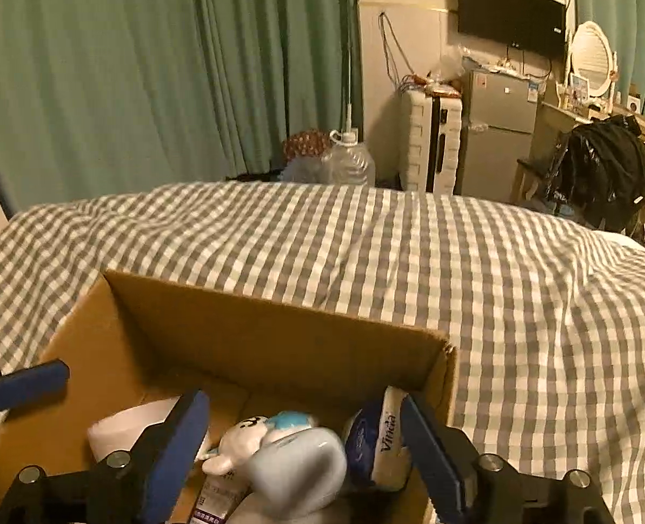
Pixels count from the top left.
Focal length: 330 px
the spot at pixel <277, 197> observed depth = 0.412 m.
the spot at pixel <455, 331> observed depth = 0.238 m.
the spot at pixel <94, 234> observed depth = 0.297 m.
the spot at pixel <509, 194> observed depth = 1.645 m.
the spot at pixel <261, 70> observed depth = 1.821 m.
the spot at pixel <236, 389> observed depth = 0.234 m.
